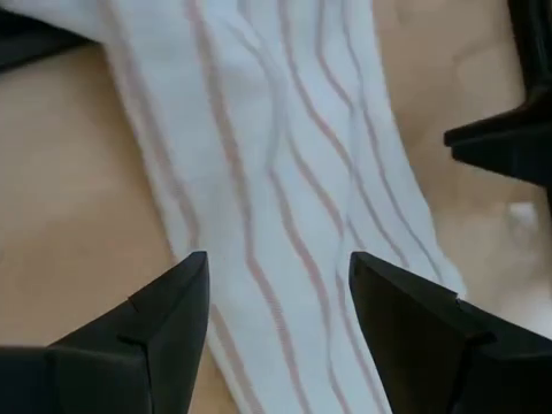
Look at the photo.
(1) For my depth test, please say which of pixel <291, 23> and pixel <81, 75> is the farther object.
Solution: Pixel <291, 23>.
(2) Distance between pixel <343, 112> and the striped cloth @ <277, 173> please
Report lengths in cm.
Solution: 7.5 centimetres.
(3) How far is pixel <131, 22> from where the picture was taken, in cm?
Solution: 15.9 centimetres.
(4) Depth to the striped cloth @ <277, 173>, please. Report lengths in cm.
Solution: 22.7 centimetres.
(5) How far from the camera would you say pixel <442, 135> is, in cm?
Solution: 35.1 centimetres.
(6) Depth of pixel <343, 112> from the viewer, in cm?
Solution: 26.5 centimetres.
